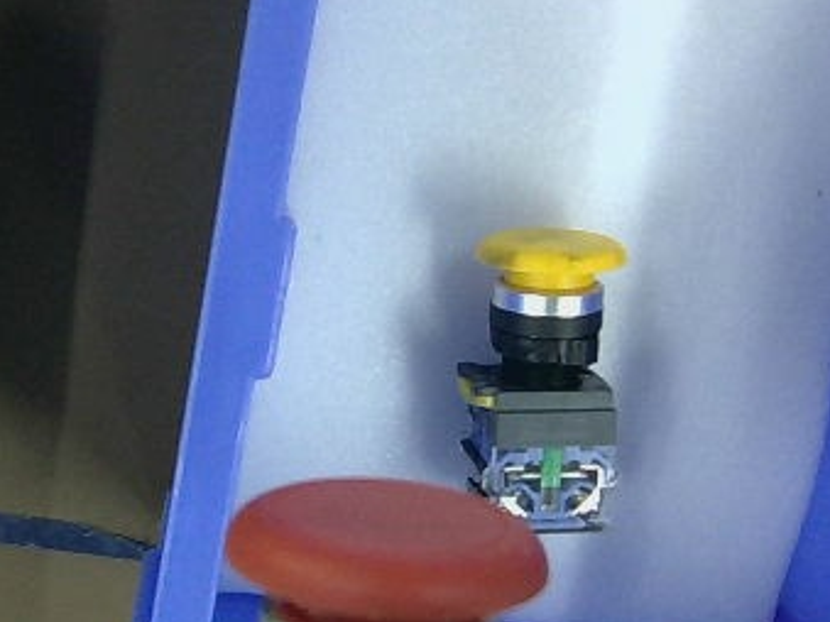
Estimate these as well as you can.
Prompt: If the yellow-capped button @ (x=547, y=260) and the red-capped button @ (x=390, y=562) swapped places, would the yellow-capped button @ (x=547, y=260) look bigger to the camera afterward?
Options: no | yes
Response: yes

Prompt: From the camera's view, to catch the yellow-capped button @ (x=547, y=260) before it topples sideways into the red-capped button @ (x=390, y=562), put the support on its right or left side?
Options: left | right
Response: left

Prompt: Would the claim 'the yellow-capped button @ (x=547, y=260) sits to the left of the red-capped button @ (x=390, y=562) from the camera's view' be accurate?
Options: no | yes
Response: no

